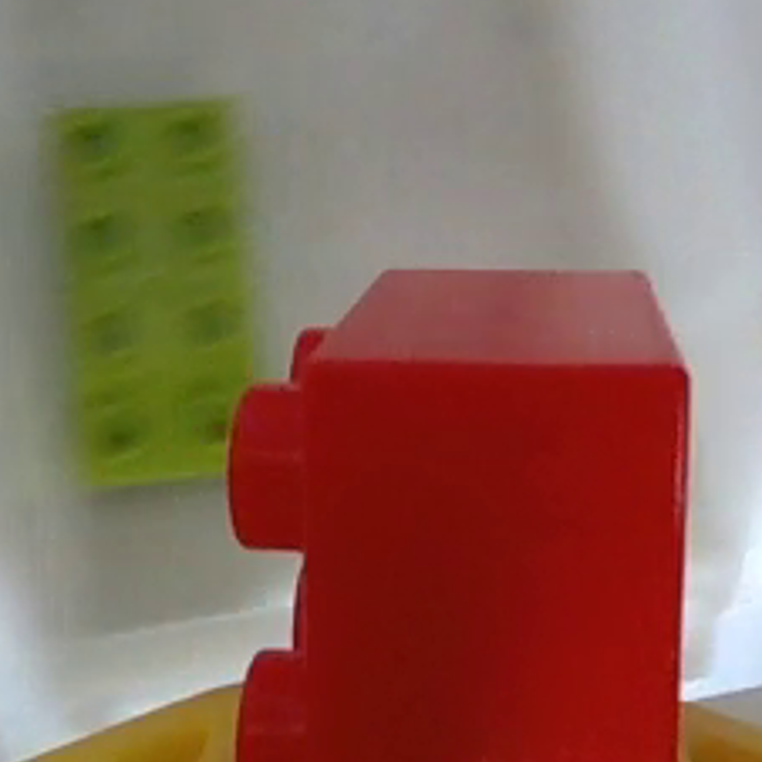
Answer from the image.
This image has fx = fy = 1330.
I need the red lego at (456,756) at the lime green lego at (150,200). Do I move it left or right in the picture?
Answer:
Left
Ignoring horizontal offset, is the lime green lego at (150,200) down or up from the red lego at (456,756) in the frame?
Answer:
Up
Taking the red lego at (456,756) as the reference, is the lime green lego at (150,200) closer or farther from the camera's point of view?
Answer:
Farther
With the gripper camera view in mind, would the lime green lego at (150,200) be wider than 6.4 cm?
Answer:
No
